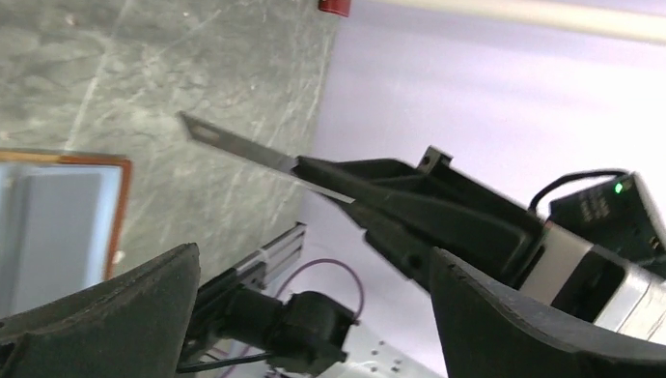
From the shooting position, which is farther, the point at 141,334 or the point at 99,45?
the point at 99,45

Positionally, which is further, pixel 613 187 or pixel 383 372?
pixel 383 372

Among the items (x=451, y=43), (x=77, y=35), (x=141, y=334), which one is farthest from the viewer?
(x=451, y=43)

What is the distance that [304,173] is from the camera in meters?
0.22

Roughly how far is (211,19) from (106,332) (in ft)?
0.99

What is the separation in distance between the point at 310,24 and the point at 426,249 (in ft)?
1.35

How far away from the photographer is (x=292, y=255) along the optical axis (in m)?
0.75

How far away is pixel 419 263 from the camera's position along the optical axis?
0.23m

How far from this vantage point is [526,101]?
0.66 metres

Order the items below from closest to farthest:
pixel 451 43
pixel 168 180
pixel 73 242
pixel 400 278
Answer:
1. pixel 73 242
2. pixel 168 180
3. pixel 451 43
4. pixel 400 278

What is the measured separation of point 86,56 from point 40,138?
0.05 m

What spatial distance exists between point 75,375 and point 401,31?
703mm

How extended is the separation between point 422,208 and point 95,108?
19.9cm

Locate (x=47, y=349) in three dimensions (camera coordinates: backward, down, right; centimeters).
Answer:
(-6.7, 2.7, -4.8)

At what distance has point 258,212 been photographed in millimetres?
540

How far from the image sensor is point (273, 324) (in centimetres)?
46.7

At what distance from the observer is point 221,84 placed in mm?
375

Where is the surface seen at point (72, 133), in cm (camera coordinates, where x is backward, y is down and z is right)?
(-23.5, -3.1, -14.8)

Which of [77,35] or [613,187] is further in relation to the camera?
[613,187]

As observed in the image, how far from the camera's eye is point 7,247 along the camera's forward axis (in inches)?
8.10

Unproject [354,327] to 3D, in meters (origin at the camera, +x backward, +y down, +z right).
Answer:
(-0.472, 0.158, 0.025)

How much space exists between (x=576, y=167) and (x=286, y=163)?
594 millimetres

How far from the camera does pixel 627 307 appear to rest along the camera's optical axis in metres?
0.17
